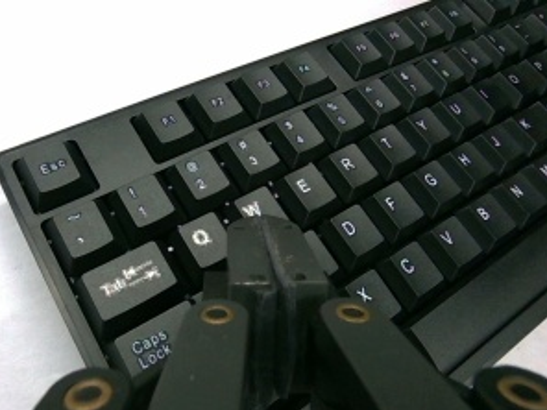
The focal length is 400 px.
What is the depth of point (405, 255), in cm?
12.3
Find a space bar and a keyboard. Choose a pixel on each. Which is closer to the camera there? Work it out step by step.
Space bar: pixel (481, 307), depth ≈ 12.2 cm
Keyboard: pixel (416, 133), depth ≈ 14.5 cm
Comparison: 12.2 < 14.5
Answer: space bar
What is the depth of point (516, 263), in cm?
13.0
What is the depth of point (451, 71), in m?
0.16
